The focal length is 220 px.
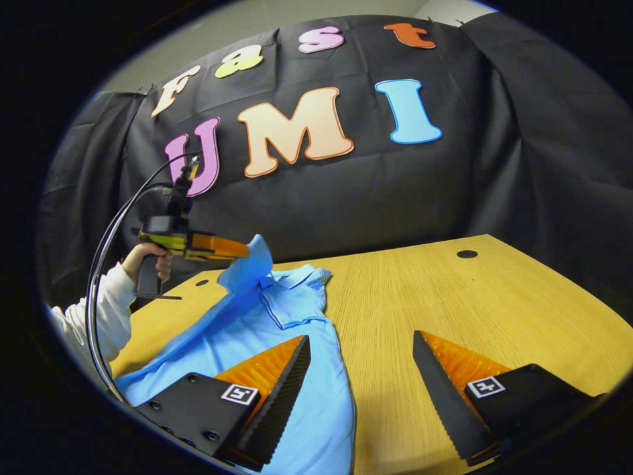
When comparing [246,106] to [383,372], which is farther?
[246,106]

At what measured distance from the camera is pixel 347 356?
0.807 feet

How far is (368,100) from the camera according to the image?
0.531 metres

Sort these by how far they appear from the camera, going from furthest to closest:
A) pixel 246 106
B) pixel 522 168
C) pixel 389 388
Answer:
1. pixel 246 106
2. pixel 522 168
3. pixel 389 388

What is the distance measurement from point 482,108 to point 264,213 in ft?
2.802

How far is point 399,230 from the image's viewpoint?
0.622 m

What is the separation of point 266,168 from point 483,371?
27.78 inches

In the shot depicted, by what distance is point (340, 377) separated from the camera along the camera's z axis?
0.206 metres

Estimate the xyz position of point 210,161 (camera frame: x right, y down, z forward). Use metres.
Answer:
(-0.383, -0.297, 0.646)

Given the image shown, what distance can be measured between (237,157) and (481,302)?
78.7cm

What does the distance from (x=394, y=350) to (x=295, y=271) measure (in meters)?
0.415

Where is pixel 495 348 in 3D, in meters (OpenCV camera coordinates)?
(0.210, 0.157, 0.159)

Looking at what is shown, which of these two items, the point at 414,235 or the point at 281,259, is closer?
the point at 414,235

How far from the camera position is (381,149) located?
0.562 meters

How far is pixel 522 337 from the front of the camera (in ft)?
0.481

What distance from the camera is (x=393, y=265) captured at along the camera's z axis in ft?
1.685

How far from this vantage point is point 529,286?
230 mm

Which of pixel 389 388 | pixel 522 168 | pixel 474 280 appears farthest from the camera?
pixel 522 168

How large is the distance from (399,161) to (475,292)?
1.494 ft

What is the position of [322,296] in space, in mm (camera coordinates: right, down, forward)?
(9, 135, 420)

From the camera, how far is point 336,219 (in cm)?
65.2

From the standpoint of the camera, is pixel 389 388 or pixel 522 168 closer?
pixel 389 388

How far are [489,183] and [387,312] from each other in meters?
0.587
